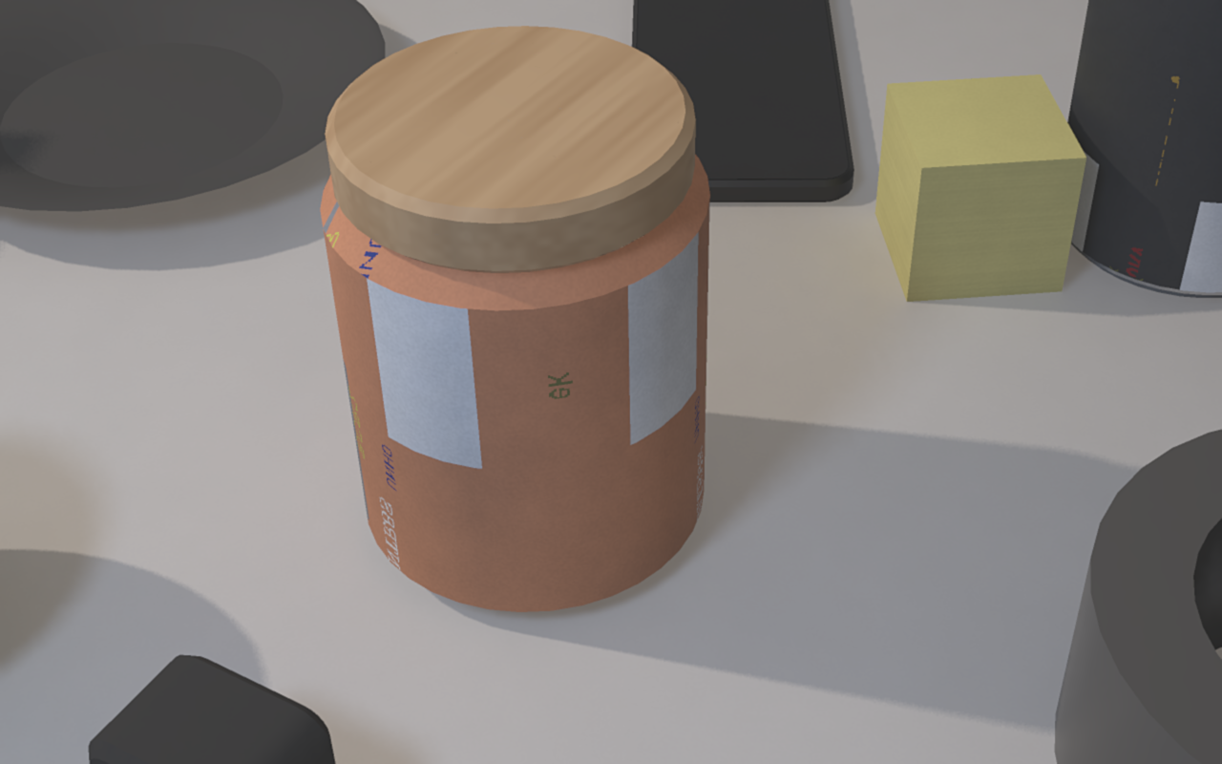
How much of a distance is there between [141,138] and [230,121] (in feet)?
0.09

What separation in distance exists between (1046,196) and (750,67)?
0.14 m

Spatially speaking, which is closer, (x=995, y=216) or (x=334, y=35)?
(x=995, y=216)

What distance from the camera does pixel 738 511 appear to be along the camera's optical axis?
1.370ft

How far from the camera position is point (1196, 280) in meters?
0.47

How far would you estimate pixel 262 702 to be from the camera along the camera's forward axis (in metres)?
0.32

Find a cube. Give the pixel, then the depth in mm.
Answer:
[978, 187], 458 mm

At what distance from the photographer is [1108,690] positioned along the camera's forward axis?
0.32 metres

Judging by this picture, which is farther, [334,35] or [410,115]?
[334,35]

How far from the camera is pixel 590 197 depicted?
325 mm

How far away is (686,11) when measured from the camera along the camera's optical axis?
59.7 cm

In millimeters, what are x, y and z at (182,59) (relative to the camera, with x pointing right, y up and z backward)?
(-146, 110, -587)

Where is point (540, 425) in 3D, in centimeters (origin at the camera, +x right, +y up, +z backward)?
(-1.4, -0.9, -35.0)

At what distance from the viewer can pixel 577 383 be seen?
346 millimetres

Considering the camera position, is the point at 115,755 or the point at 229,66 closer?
the point at 115,755

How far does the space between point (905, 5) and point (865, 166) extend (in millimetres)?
109

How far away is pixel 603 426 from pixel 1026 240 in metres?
0.17

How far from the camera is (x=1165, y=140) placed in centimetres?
45.0
